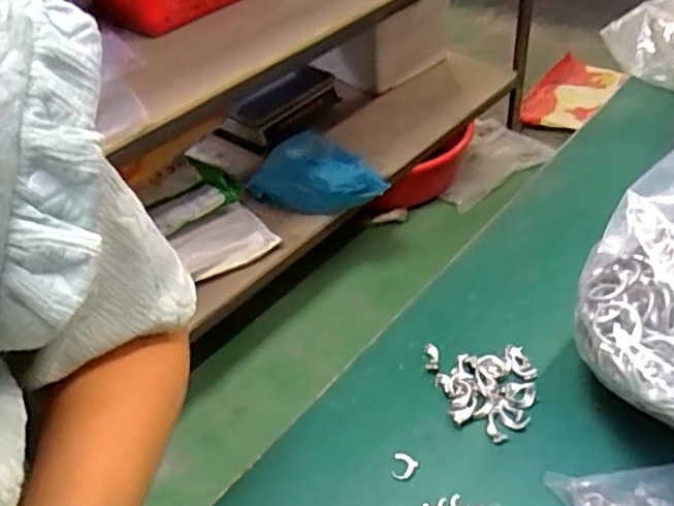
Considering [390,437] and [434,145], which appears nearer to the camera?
[390,437]

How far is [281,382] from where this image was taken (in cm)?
132.5

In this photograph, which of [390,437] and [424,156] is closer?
[390,437]

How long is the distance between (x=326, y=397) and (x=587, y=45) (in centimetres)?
208.3

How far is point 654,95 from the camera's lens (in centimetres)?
60.5

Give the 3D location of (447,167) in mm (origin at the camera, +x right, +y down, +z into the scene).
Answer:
(270, -209, 1576)

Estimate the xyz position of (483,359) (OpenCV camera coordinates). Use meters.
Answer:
(0.087, 0.064, 0.385)

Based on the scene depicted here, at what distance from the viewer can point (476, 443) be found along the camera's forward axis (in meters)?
0.352

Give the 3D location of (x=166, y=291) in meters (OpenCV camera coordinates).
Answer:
(-0.089, 0.020, 0.329)

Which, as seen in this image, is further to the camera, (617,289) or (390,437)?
(390,437)

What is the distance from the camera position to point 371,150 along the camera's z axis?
1571 mm

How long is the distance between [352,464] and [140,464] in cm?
11.5

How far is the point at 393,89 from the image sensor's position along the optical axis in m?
1.656

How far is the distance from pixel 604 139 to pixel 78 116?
0.468m

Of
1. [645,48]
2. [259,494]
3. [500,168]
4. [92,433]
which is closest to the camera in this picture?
[92,433]

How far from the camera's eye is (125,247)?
30.3 cm

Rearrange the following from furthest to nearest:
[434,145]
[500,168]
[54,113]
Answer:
[500,168]
[434,145]
[54,113]

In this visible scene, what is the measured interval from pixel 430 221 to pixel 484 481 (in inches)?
51.10

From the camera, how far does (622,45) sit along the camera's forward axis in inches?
24.40

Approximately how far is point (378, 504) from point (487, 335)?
0.425 ft

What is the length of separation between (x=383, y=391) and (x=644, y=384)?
14.8cm

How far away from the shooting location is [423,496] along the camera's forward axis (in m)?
0.328

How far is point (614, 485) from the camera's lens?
316mm
